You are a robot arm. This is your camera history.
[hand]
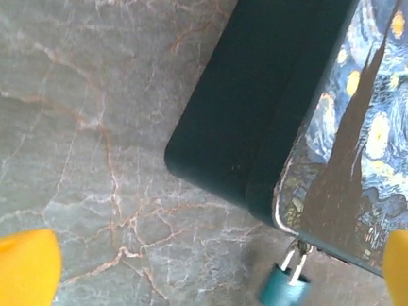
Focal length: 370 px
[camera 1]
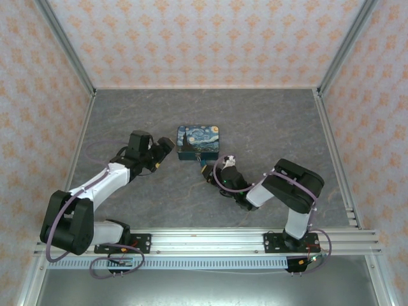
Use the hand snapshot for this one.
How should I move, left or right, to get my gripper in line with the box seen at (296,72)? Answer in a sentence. Measured against the claw, the box seen at (296,72) lies right.
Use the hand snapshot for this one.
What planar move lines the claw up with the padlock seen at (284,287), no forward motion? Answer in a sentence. The planar move that aligns the end effector with the padlock seen at (284,287) is 4.3 cm to the right and 14.2 cm down.
